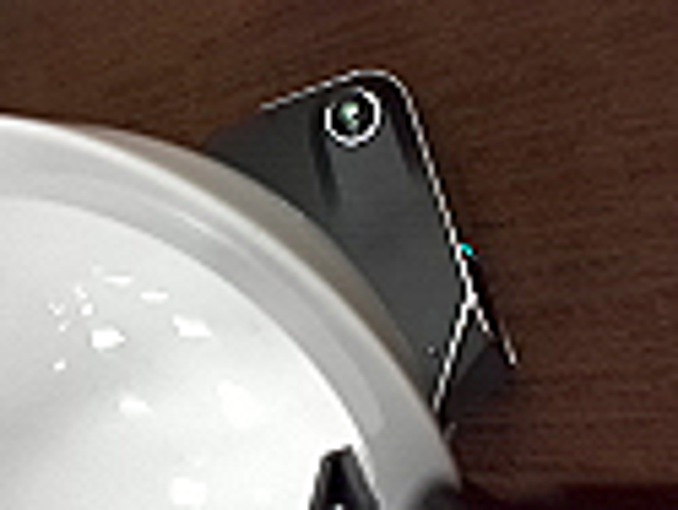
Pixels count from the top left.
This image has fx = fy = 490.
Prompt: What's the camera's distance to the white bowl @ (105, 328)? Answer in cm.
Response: about 15.7 cm

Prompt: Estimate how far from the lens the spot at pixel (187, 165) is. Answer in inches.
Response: about 4.7 in

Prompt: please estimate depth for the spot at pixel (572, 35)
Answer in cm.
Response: about 70.8 cm

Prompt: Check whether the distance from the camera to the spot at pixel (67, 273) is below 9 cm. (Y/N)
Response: N

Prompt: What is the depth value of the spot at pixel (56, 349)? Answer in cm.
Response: about 15.8 cm

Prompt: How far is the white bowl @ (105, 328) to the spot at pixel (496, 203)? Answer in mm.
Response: about 656 mm

